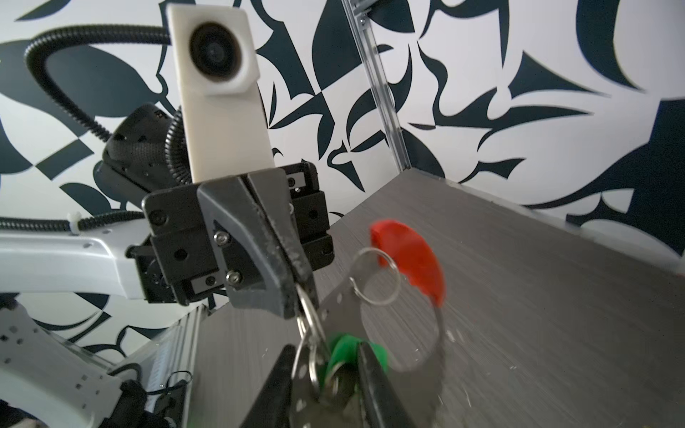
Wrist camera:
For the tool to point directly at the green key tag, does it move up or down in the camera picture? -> up
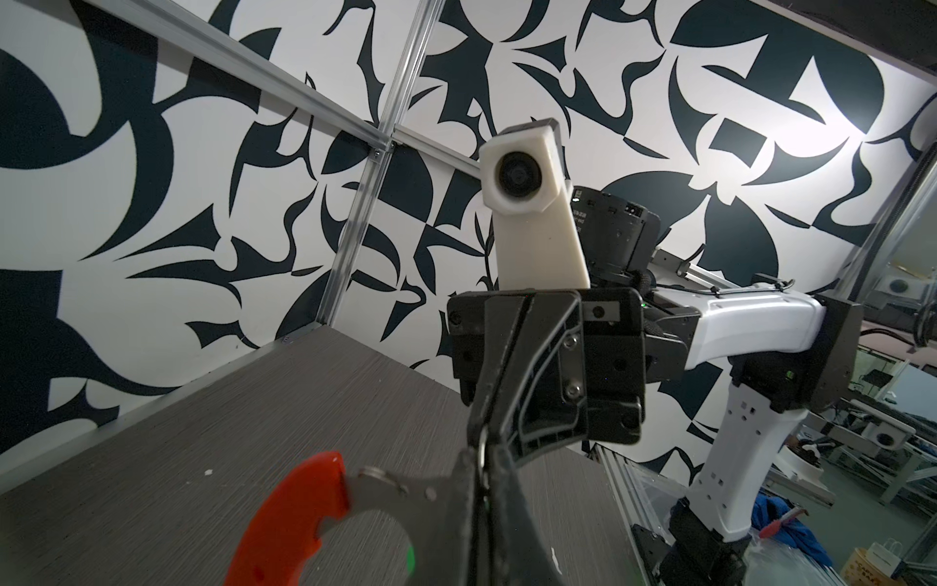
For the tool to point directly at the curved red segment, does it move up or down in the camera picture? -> down
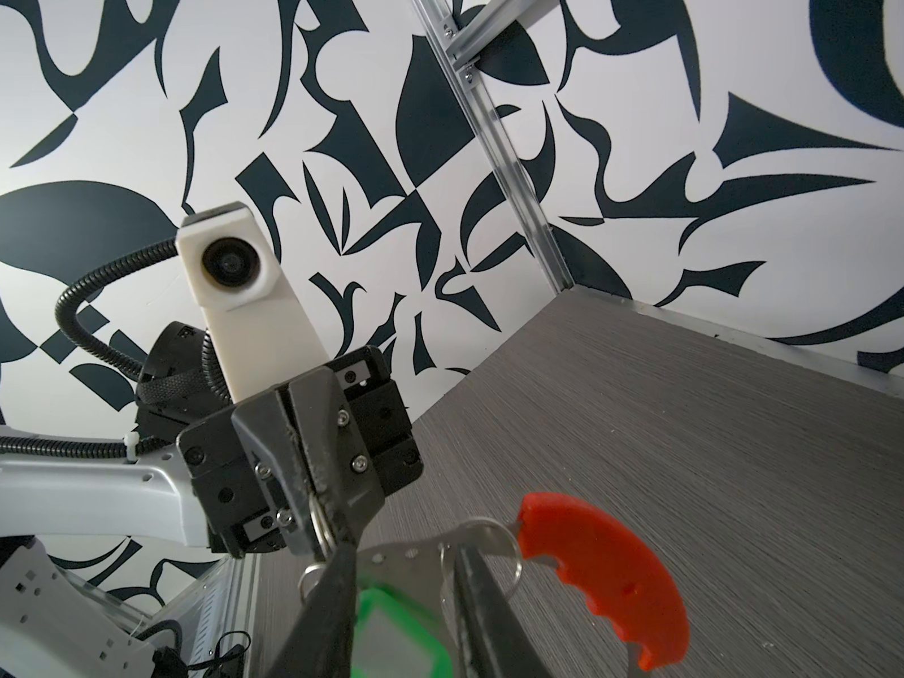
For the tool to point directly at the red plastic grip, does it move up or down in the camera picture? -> down
